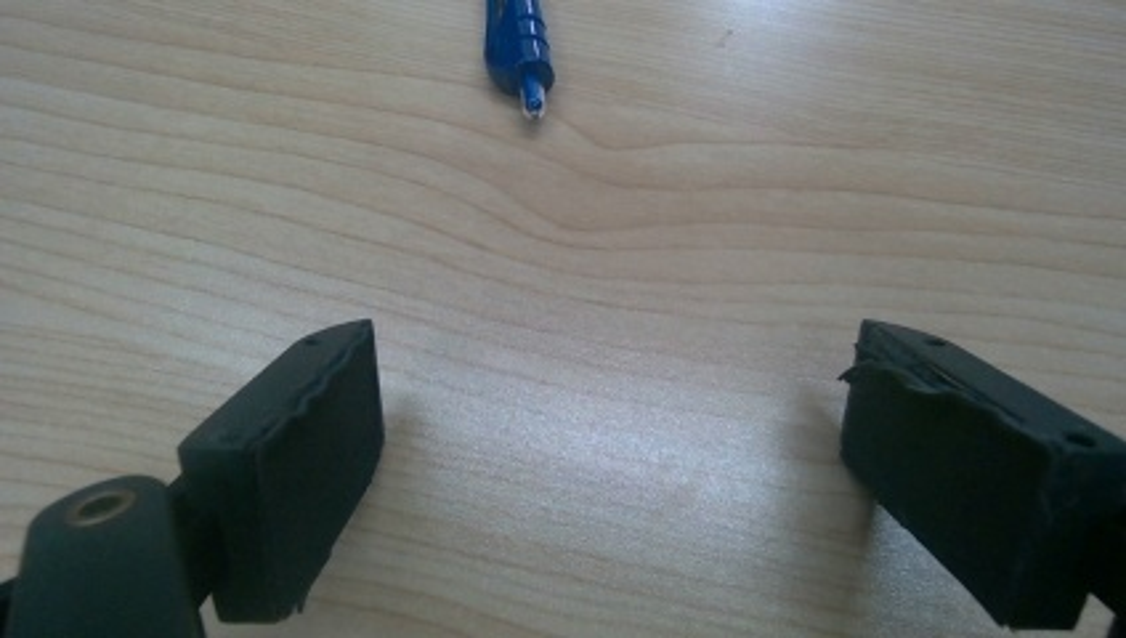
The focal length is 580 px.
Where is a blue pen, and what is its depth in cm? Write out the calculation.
Pixel: (519, 51)
Edges: (485, 64), (548, 53)
Apparent span = √((548 - 485)² + (64 - 53)²) = 64 px
Physical span ≈ 1.6 cm
Distance = focal length × physical span / apparent span = 580 × 1.6 / 64 = 14.5 cm
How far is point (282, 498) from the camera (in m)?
0.063
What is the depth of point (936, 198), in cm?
12.8
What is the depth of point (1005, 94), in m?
0.143
